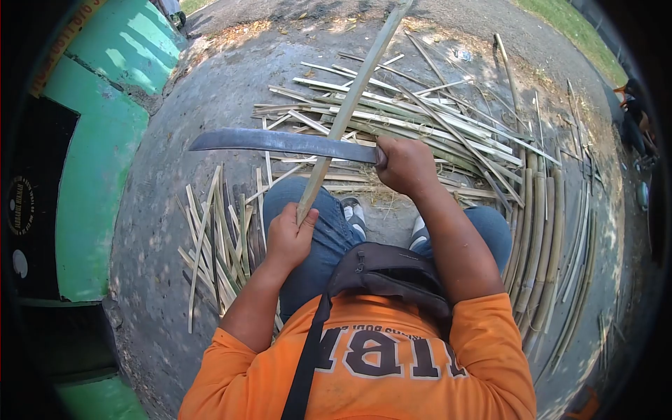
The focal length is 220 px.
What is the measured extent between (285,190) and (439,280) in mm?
327

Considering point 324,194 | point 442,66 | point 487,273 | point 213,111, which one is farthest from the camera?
point 213,111

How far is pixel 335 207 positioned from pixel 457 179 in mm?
580

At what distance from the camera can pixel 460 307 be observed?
0.278 metres

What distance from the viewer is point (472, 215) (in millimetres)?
373

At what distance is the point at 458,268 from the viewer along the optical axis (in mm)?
286

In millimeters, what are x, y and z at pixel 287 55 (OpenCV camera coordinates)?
(-301, -956, 1009)

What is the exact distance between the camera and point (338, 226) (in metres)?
0.445

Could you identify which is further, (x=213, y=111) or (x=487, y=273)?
(x=213, y=111)

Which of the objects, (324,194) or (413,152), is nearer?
(413,152)

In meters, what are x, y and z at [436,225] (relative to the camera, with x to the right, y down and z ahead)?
(0.154, 0.018, 0.311)

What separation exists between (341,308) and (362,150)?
0.259 meters

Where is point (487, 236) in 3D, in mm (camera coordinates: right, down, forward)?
(282, 42, 332)

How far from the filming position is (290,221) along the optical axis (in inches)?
13.93

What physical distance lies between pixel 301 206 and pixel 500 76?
1.394 meters

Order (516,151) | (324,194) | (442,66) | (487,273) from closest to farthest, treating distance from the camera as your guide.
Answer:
(487,273), (324,194), (516,151), (442,66)

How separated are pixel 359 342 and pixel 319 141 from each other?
29.6 cm

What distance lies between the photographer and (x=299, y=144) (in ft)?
0.969

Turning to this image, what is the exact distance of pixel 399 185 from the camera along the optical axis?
1.102 feet

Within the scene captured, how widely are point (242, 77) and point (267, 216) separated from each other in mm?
1113

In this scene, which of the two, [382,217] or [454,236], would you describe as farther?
[382,217]

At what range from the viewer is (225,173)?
865 mm

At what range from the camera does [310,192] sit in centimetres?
35.1
